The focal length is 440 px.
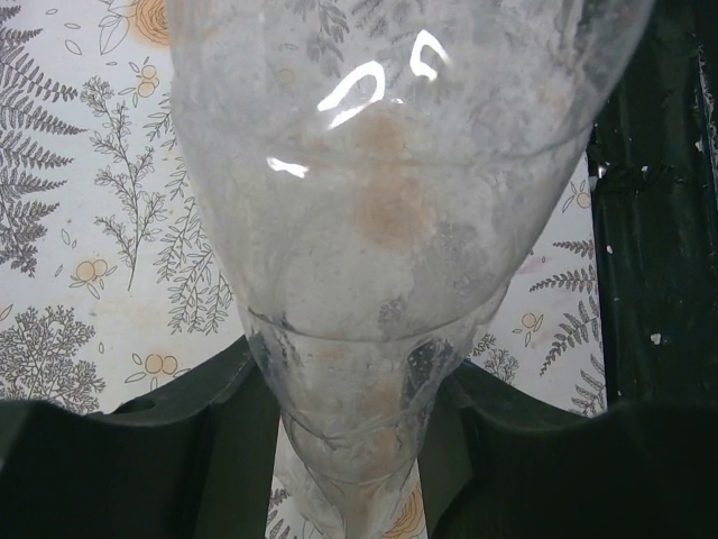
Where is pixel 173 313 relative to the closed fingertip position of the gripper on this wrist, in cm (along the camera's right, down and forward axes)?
(-8.9, 0.3, 7.6)

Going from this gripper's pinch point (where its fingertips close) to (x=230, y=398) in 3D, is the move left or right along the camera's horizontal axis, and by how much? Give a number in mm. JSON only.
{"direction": "left", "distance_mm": 21}

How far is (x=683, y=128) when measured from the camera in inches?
9.69

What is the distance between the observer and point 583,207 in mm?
237

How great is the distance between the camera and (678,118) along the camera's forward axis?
24.7 cm

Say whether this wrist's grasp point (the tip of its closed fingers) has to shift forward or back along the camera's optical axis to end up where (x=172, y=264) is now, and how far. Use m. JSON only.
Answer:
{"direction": "forward", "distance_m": 0.079}

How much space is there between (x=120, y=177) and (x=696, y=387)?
323mm

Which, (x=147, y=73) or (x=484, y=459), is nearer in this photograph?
(x=484, y=459)

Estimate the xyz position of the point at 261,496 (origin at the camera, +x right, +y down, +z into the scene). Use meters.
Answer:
(-0.023, 0.057, 0.112)

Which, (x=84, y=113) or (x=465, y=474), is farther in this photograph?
(x=84, y=113)

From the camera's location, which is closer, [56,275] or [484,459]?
[484,459]

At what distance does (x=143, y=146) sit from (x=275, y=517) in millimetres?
204

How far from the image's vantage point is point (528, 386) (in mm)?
223

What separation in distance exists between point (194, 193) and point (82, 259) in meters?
0.07

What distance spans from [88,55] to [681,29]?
342 millimetres

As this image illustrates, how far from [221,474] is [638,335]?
0.23 meters

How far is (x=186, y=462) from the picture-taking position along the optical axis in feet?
0.20

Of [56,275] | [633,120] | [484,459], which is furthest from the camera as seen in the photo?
[633,120]

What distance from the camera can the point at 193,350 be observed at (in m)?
0.22

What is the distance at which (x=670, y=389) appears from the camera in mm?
226

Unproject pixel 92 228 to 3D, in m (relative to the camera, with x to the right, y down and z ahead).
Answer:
(-0.136, -0.024, 0.231)

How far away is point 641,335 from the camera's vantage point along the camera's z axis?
23.0 centimetres

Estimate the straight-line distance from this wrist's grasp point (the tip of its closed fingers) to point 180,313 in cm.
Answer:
11.5

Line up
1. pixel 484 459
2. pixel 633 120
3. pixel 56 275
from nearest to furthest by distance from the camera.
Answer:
pixel 484 459, pixel 56 275, pixel 633 120

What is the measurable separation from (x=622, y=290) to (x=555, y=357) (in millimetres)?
54

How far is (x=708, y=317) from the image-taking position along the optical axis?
0.757 ft

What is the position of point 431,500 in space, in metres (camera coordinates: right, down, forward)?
(0.019, 0.053, 0.102)
